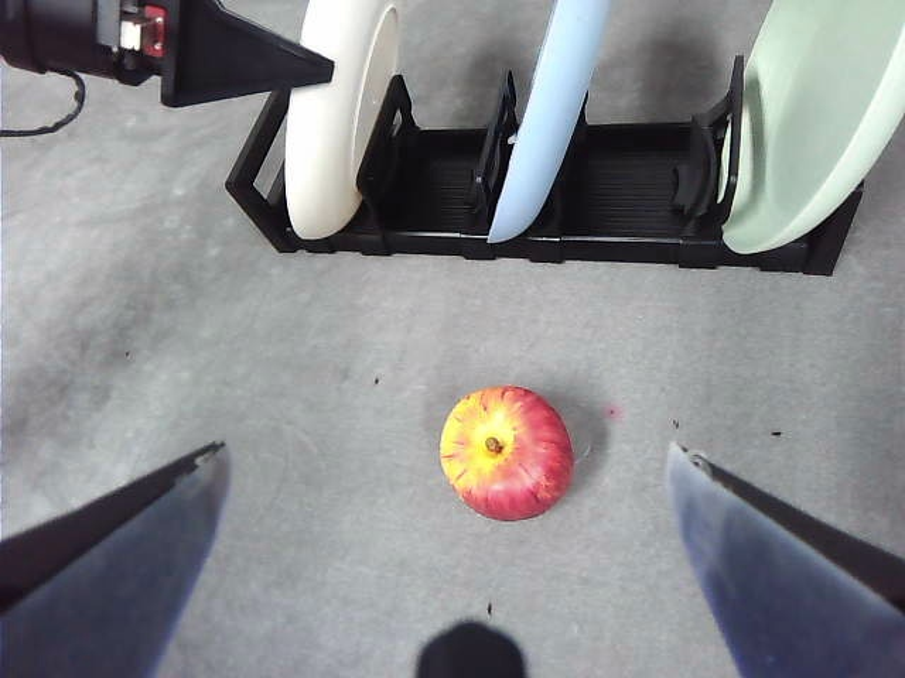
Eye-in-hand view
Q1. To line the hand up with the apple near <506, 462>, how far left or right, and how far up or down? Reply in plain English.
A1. You'd go 2.3 cm to the right and 10.6 cm down.

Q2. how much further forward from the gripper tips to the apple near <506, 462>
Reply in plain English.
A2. 16.5 cm more.

